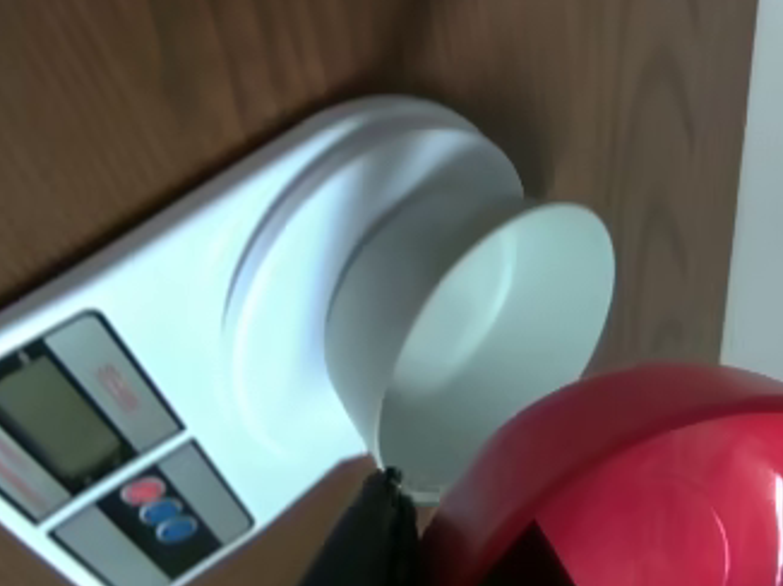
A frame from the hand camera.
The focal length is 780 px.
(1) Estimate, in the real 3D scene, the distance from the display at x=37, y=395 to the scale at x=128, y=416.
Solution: Approx. 33 mm.
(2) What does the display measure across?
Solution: Approx. 21 mm.
